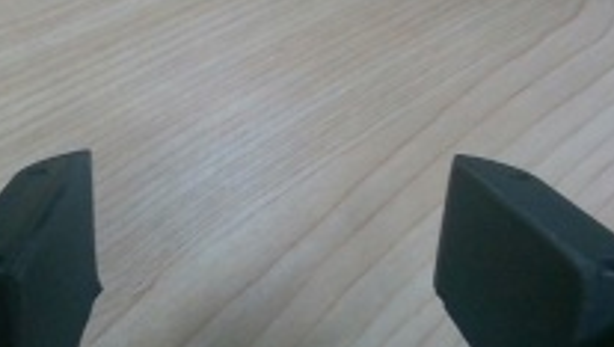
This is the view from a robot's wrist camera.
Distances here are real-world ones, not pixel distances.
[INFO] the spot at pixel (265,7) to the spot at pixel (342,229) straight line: 7.0 cm
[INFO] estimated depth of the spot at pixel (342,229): 14.8 cm
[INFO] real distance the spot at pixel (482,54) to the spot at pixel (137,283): 11.6 cm
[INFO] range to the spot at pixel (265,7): 18.0 cm
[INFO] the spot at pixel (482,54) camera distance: 18.8 cm
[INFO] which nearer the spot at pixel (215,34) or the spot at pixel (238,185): the spot at pixel (238,185)
